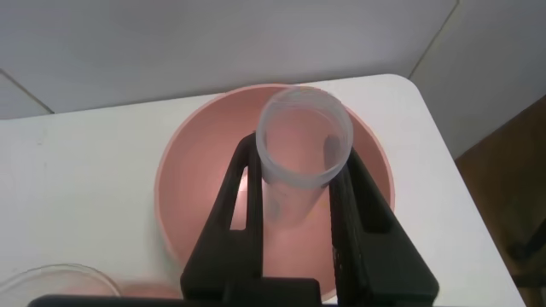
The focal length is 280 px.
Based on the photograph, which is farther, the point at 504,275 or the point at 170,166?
the point at 504,275

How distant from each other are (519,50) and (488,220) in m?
0.82

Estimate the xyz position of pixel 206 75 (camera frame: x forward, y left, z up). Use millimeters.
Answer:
(273, 64, 80)

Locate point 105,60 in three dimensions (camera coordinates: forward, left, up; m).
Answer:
(0.234, 0.141, 0.082)

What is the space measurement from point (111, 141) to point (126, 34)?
0.344 ft

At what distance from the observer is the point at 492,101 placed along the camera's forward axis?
48.3 centimetres

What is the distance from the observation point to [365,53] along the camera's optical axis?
287mm

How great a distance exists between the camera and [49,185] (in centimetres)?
24.6

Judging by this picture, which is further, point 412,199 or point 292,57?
point 292,57

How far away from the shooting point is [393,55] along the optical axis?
0.976ft

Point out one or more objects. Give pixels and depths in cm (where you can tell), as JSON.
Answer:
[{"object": "pink bowl", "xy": [192, 182], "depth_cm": 20.0}, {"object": "clear test tube", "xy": [301, 149]}]

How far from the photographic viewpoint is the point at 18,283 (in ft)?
0.69

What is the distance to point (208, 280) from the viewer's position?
6.7cm

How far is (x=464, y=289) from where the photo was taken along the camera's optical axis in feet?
0.71

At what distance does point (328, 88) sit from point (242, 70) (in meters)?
0.09

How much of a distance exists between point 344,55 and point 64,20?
24.0 cm

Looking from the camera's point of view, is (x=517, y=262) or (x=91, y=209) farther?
(x=517, y=262)

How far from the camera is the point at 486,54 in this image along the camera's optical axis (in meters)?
0.34
